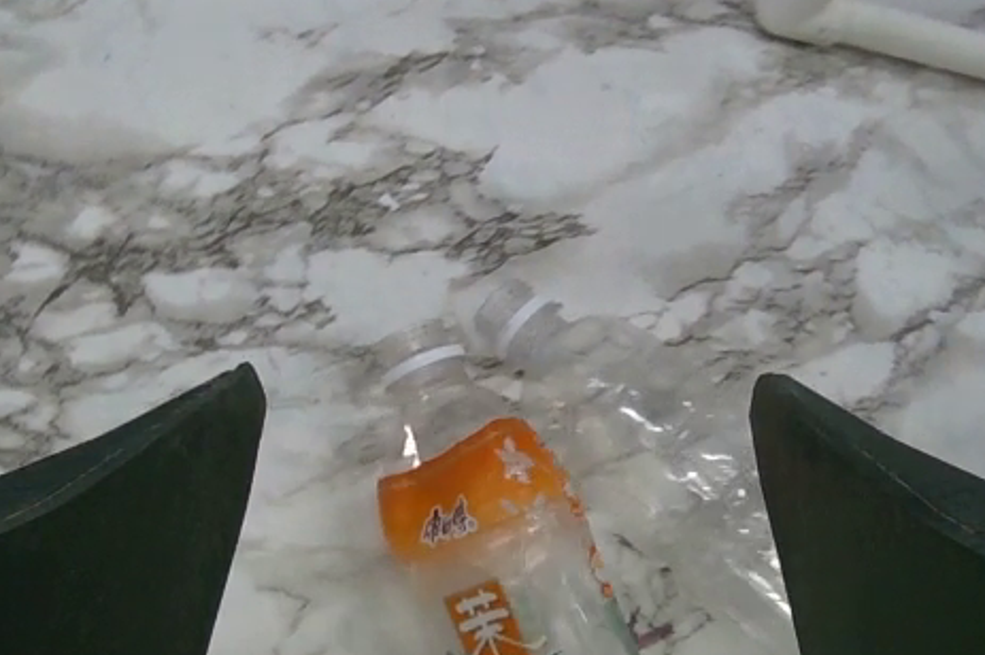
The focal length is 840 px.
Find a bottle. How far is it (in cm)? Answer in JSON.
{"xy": [481, 511], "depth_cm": 25.2}
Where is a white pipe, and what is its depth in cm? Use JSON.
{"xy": [888, 32], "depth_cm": 47.0}
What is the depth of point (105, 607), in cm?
9.7
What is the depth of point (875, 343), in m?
0.409
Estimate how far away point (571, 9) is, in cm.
42.7
